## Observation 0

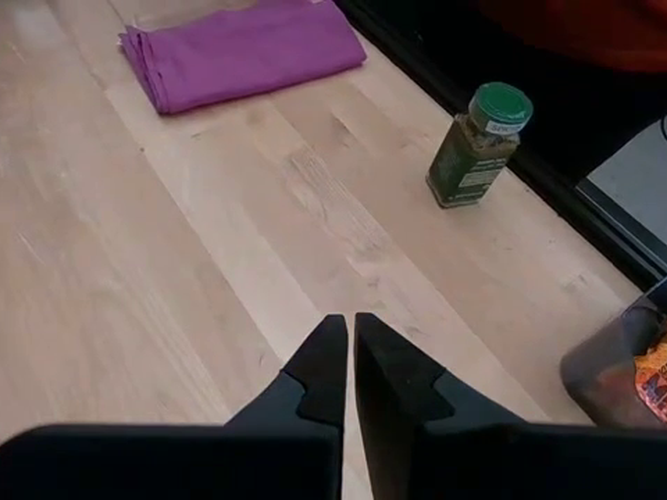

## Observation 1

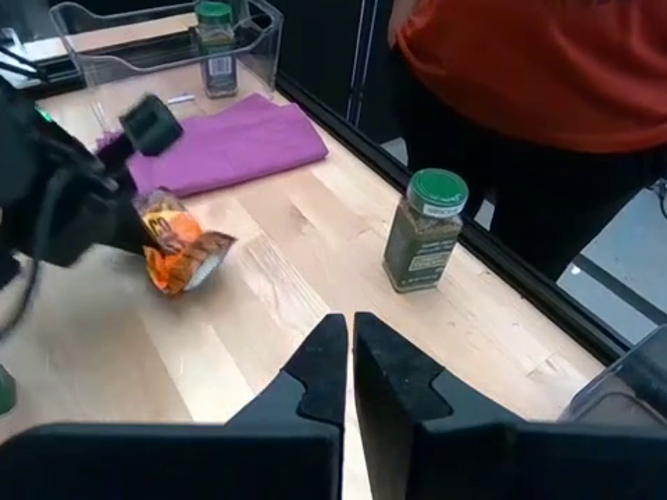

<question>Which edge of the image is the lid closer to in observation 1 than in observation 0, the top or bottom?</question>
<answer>Bottom.</answer>
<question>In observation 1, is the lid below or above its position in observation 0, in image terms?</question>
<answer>Below.</answer>
